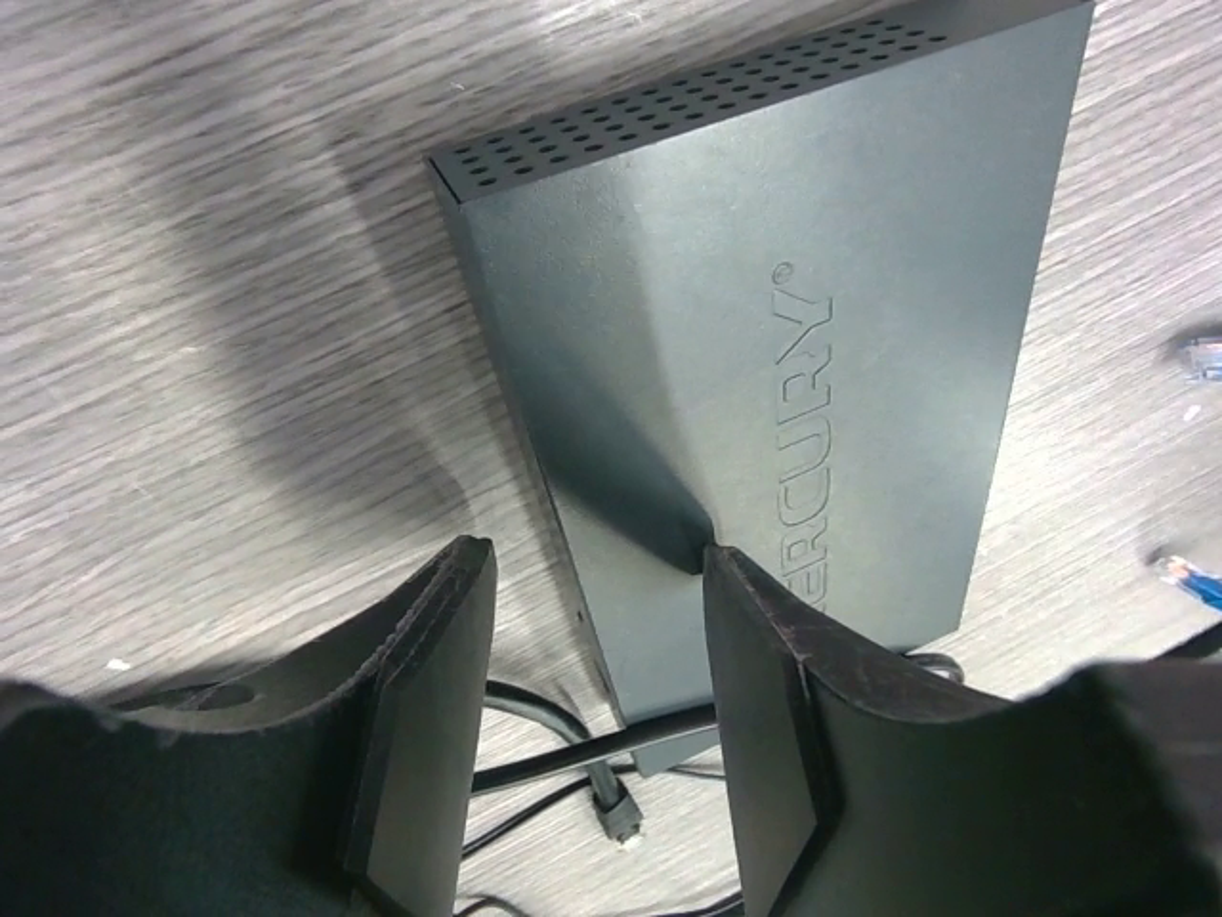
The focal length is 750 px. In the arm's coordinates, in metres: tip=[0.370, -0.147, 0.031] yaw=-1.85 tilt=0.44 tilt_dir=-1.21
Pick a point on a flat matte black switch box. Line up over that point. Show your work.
Flat matte black switch box: pixel (764, 344)
Spot straight below the gripper: (595, 554)
Error right in the image ~ 0.027 m
Error up in the image ~ 0.045 m
Image right, in the arm's axes = (cos(yaw), sin(yaw)) = (cos(-1.85), sin(-1.85)) = (-0.276, -0.961)
Image up, in the arm's axes = (-sin(yaw), cos(yaw)) = (0.961, -0.276)
Move = error right * image right + error up * image up = 0.027 * (-0.276, -0.961) + 0.045 * (0.961, -0.276) = (0.036, -0.038) m
Goal = tip + move = (0.370, -0.147) + (0.036, -0.038) = (0.406, -0.185) m
Length of the move = sqrt(0.036**2 + (-0.038)**2) = 0.052 m
Lined up already (within 0.02 m)? 0.052 >= 0.02, so no
